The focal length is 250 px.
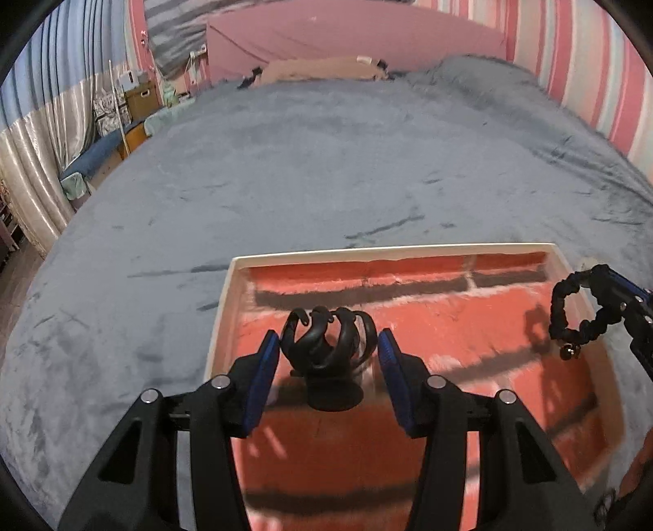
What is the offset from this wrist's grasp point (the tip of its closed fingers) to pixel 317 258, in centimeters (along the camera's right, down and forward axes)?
(-0.7, -4.2, 6.6)

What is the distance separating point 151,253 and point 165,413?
0.256 m

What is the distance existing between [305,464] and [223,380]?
4.01 inches

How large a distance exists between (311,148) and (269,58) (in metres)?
1.289

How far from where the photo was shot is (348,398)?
11.2 centimetres

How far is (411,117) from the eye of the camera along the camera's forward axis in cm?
51.5

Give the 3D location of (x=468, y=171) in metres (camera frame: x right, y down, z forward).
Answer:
(0.232, -0.159, 0.346)

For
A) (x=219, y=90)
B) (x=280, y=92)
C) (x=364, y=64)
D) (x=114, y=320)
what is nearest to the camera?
(x=114, y=320)

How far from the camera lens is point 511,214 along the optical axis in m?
0.276

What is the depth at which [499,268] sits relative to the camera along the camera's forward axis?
214 mm

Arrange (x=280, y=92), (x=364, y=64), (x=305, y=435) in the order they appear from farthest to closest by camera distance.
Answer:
(x=364, y=64), (x=280, y=92), (x=305, y=435)

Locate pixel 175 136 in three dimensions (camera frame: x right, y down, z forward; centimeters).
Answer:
(-42.2, -36.6, 53.4)

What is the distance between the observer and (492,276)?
210mm

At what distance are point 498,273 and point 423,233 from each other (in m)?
0.092

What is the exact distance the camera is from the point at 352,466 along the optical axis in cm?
12.1

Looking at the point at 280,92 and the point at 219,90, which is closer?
the point at 280,92

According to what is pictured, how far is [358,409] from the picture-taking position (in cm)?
14.5

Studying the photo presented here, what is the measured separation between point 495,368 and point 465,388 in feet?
0.110

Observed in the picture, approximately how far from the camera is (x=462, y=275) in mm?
212

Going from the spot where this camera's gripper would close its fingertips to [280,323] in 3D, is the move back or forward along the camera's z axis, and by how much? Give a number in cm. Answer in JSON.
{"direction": "forward", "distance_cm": 5.8}

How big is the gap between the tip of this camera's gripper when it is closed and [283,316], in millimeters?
71

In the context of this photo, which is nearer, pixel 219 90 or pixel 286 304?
pixel 286 304

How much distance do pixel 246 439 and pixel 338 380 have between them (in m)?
0.086

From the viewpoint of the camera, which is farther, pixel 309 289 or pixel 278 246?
pixel 278 246

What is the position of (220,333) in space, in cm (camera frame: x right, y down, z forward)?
(-7.1, 4.3, 15.3)

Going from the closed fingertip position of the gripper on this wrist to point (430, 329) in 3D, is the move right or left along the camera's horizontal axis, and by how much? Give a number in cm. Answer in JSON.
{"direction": "right", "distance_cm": 8.1}

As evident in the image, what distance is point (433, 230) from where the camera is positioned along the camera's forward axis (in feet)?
0.832
